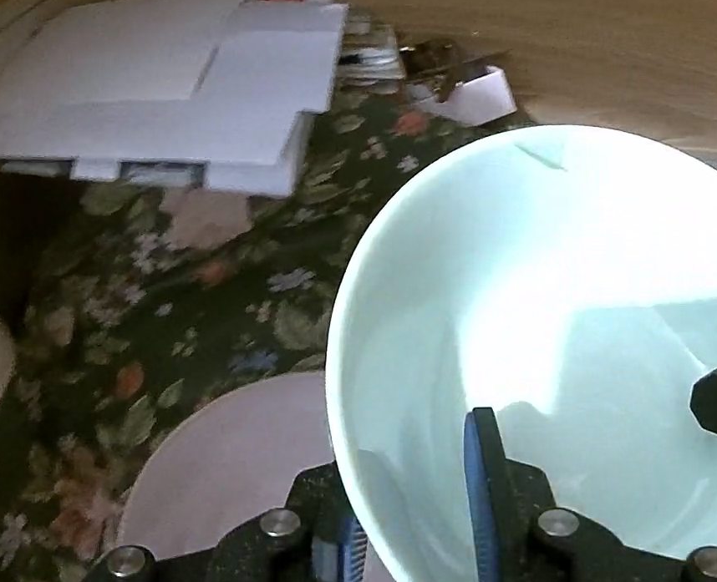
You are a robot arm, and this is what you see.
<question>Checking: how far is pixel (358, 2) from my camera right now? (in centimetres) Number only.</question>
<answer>34.4</answer>
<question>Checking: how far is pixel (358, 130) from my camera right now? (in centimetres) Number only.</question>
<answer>28.2</answer>
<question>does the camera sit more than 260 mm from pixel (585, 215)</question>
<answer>no</answer>
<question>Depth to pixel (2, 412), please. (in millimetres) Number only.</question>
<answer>187</answer>
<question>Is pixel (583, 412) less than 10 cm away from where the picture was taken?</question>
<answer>no</answer>
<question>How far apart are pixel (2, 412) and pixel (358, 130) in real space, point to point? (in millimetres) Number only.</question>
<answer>237</answer>
